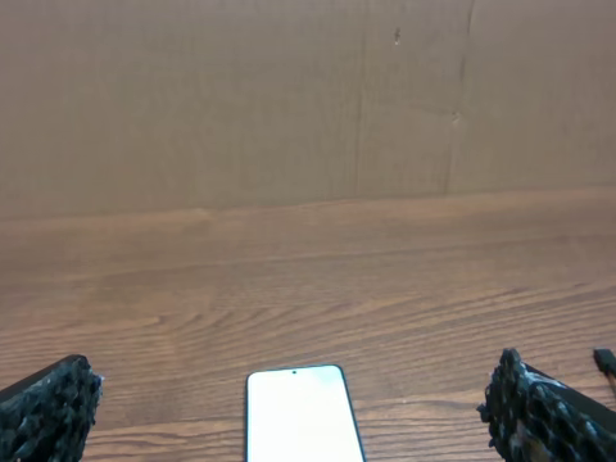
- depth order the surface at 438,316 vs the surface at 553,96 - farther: surface at 553,96
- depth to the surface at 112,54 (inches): 20.7
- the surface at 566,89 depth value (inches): 24.3
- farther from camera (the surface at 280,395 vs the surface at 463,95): surface at 463,95
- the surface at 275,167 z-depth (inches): 24.2
